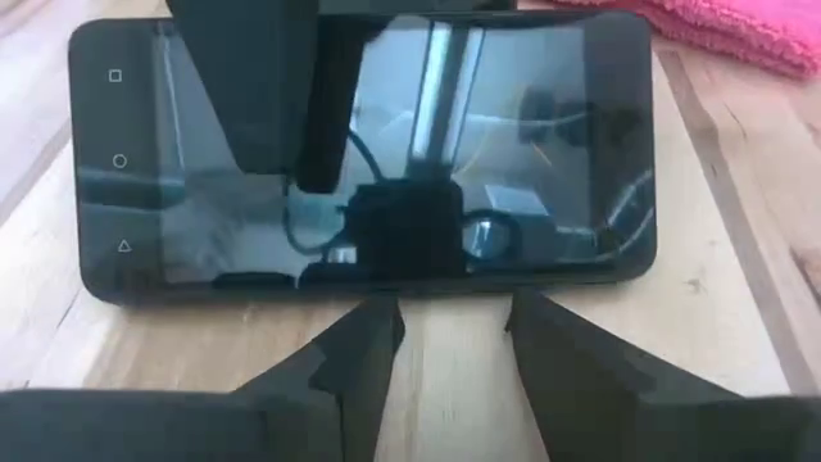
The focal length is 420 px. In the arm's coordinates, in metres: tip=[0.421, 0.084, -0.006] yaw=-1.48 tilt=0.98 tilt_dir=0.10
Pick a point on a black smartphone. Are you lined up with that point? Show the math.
Black smartphone: pixel (372, 153)
Going straight down, the gripper lands at: (451, 308)
Error right in the image ≈ -0.020 m
Error up in the image ≈ 0.028 m
Image right, in the arm's axes = (cos(yaw), sin(yaw)) = (cos(-1.48), sin(-1.48)) = (0.091, -0.996)
Image up, in the arm's axes = (-sin(yaw), cos(yaw)) = (0.996, 0.091)
Move = error right × image right + error up × image up = -0.020 × (0.091, -0.996) + 0.028 × (0.996, 0.091) = (0.026, 0.022) m
Goal = tip + move = (0.421, 0.084) + (0.026, 0.022) = (0.447, 0.106) m
Distance to move = √(0.026² + 0.022²) = 0.034 m
Lined up (within 0.02 m)? 0.034 ≥ 0.02, so no
